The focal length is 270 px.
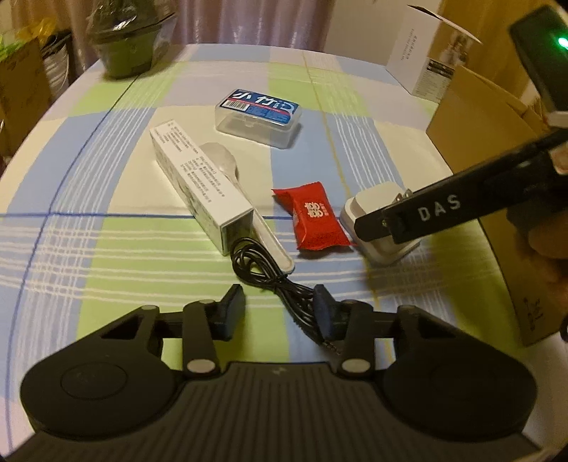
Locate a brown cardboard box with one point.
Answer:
(497, 149)

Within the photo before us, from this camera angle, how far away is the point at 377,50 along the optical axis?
70.7 centimetres

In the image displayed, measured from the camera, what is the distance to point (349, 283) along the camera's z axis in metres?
0.192

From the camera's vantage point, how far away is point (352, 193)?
246mm

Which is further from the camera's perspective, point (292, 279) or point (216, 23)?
point (216, 23)

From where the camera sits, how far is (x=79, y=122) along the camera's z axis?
10.12 inches

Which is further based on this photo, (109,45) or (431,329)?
(109,45)

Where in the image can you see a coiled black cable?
(273,281)

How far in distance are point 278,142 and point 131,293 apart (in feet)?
0.643

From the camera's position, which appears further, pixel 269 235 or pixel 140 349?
pixel 269 235

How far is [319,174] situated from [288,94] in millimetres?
164

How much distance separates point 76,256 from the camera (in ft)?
0.541

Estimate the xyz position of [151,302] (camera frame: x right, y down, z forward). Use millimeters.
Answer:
(-88, 50, 160)

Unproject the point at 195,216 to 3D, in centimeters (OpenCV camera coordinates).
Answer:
(-6.7, -0.9, 19.8)

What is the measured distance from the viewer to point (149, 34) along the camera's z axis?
0.285m

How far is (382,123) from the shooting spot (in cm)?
33.9

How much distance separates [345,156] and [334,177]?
39mm

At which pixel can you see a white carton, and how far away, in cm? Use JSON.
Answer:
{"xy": [422, 53], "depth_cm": 37.9}

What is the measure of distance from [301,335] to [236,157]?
173mm

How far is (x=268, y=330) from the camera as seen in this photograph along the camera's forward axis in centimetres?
16.3
